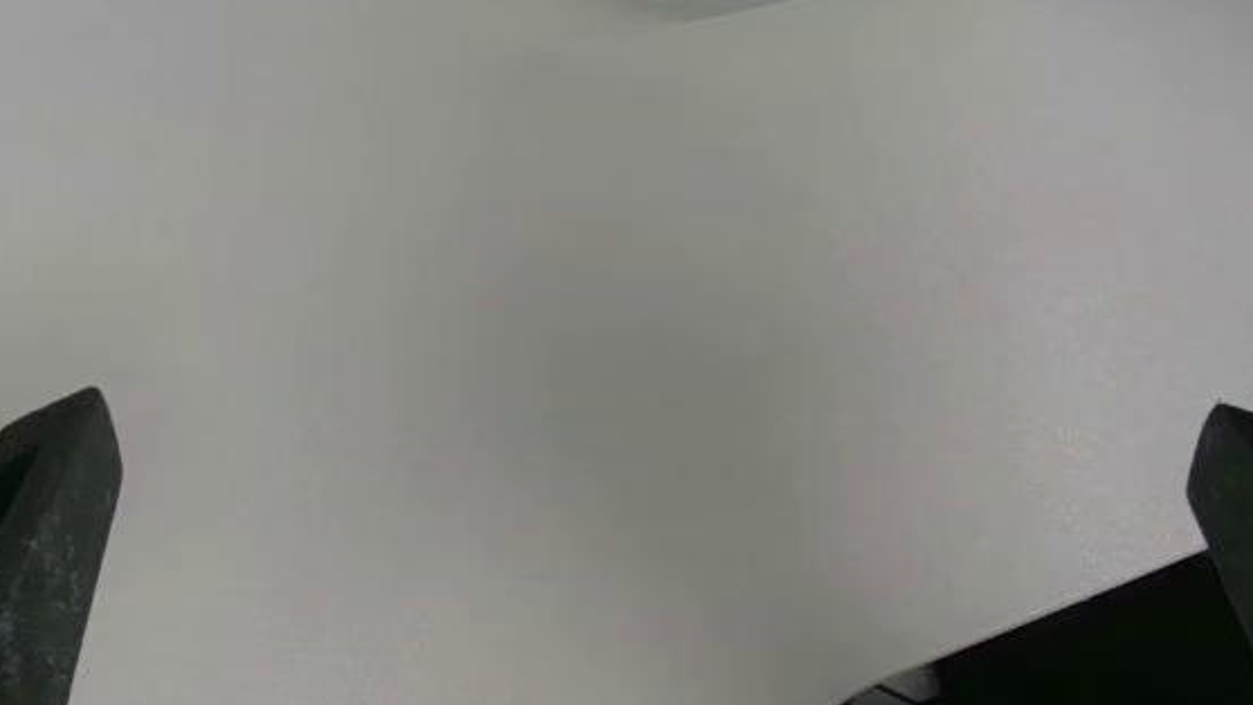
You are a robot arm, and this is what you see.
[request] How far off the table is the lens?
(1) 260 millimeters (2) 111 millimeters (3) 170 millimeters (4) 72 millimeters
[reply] (1) 260 millimeters
